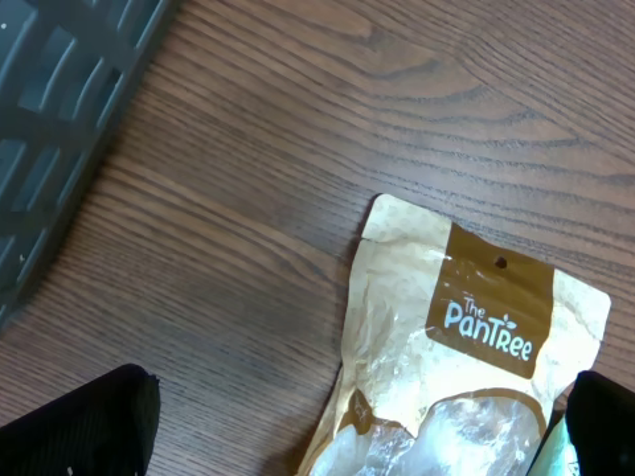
The camera sees the pouch at (463, 357) at a depth of eight inches.
By my estimate, the point at (37, 144) is six inches from the camera.
The point at (434, 290) is at a depth of eight inches.
Looking through the camera, the point at (565, 356) is about nine inches away.
The distance between the lens and the point at (273, 135) is nine inches.
The distance from the camera to the point at (367, 228) comes out to nine inches.
The z-distance from the camera to the point at (185, 201) is nine inches.
From the viewpoint of this photo, the point at (373, 368) is eight inches away.
